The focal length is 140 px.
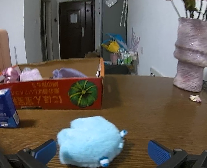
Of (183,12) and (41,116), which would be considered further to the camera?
(183,12)

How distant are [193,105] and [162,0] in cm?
112.3

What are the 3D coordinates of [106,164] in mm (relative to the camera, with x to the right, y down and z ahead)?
(3, 90, 141)

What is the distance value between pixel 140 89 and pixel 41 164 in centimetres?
37.3

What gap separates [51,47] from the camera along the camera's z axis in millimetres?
3763

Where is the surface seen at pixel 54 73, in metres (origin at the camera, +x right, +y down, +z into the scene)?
(-0.142, -0.035, 0.395)

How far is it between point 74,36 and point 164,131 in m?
4.71

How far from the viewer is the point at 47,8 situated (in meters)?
3.45

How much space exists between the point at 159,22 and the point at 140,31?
2.136 ft

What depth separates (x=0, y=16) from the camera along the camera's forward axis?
6.837 feet

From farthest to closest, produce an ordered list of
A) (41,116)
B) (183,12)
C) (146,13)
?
(146,13) → (183,12) → (41,116)

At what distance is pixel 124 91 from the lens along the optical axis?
0.38 metres

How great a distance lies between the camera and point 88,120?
0.614ft

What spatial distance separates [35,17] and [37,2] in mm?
434

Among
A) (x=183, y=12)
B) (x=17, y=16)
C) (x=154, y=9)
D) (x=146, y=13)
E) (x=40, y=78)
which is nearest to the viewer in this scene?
(x=40, y=78)

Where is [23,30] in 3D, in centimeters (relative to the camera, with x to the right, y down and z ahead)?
(-153.7, -111.3, 227.4)

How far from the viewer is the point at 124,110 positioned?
0.962 feet

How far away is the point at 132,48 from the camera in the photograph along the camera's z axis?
2261mm

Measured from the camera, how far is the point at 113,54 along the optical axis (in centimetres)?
252.4

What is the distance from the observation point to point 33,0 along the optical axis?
244.7 cm

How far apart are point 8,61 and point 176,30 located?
1.03m

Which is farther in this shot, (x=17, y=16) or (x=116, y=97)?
(x=17, y=16)

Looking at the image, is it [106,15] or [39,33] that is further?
[39,33]
